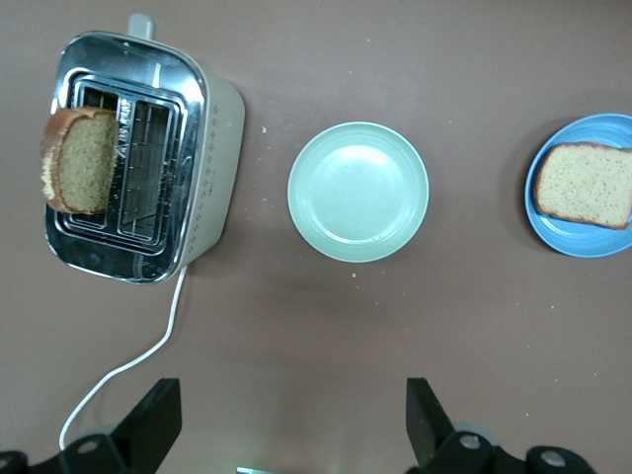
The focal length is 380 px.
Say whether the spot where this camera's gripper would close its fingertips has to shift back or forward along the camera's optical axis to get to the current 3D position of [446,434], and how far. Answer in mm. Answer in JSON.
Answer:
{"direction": "back", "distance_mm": 52}

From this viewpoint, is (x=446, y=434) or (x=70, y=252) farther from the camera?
(x=70, y=252)

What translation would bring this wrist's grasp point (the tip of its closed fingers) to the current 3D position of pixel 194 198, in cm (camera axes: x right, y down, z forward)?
(-12.1, -10.6, 23.7)

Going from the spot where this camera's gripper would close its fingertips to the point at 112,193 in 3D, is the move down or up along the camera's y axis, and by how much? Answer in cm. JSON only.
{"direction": "up", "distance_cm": 11.2}

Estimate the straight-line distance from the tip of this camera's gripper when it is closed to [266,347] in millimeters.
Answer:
480

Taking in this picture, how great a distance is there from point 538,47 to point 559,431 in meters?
0.604

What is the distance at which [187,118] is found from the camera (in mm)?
375

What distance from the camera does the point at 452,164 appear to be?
54.9 centimetres

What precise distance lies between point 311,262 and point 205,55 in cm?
33.1

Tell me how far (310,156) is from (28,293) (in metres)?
0.515

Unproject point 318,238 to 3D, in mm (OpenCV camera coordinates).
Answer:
(-1, -4, 566)

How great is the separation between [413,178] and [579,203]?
23.3 cm

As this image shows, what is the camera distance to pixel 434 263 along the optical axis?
583mm

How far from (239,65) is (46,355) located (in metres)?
0.573

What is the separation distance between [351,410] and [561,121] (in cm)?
54.8

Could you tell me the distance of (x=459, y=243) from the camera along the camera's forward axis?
0.575 meters

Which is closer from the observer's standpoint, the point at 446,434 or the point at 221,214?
the point at 446,434

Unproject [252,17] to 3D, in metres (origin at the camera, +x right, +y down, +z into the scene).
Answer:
(-0.091, -0.305, 0.517)

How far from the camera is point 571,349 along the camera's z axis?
1.984 ft

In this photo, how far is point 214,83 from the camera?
1.342 feet

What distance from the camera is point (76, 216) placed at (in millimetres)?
401

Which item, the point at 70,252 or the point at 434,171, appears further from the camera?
the point at 434,171

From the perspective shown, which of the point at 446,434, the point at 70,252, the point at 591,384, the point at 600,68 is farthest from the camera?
the point at 591,384

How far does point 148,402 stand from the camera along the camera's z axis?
0.421ft

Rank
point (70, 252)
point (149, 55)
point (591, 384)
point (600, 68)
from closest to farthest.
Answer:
point (149, 55) → point (70, 252) → point (600, 68) → point (591, 384)

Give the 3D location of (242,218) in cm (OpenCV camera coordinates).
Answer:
(-11.6, -3.4, 57.9)

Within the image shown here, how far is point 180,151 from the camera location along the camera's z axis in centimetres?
38.1
